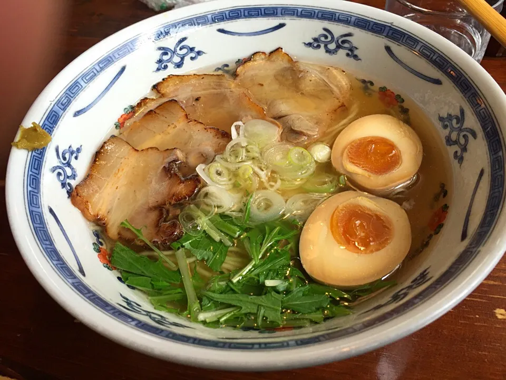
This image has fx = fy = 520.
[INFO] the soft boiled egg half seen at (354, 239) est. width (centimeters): 4.1
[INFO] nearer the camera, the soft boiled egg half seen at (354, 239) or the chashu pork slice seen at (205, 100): soft boiled egg half
